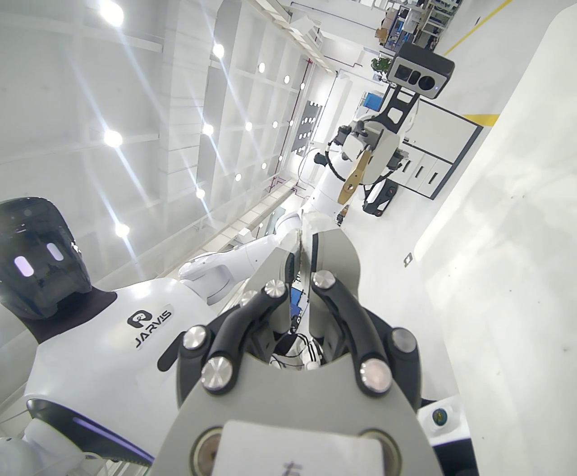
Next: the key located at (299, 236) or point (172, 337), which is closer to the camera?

The key located at (299, 236), it seems.

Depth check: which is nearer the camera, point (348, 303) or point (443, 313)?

Point (348, 303), I think.

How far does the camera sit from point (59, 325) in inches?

Approximately 13.2 inches.

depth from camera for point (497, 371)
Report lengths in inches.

It's roughly 9.5 inches from the lens.

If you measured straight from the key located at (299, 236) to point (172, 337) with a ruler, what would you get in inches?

14.3 inches or so.

